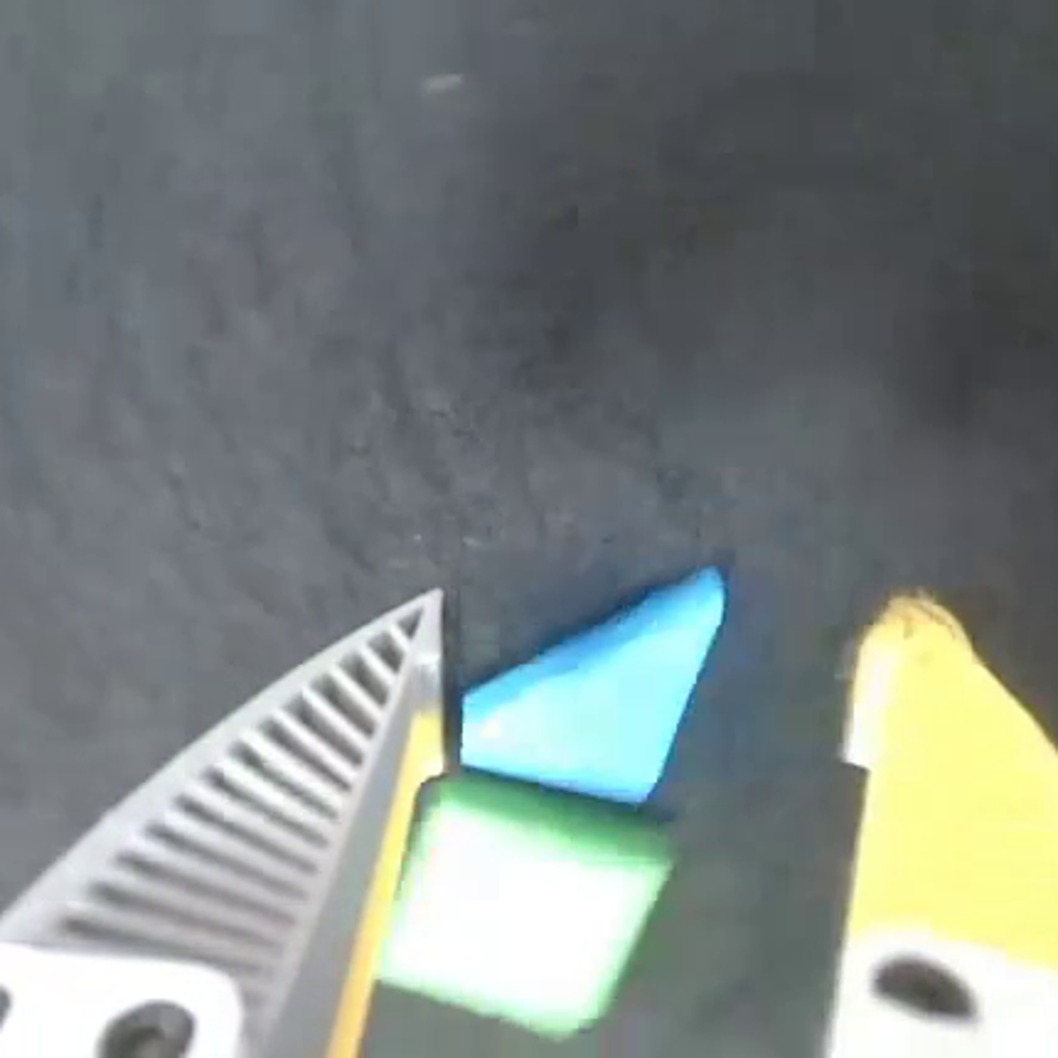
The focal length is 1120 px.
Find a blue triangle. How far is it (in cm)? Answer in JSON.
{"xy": [589, 697], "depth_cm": 15.3}
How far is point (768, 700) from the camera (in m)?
0.163
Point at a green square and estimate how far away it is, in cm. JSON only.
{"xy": [517, 896], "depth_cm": 15.0}
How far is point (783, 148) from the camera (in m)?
0.131
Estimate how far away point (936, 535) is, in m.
0.152
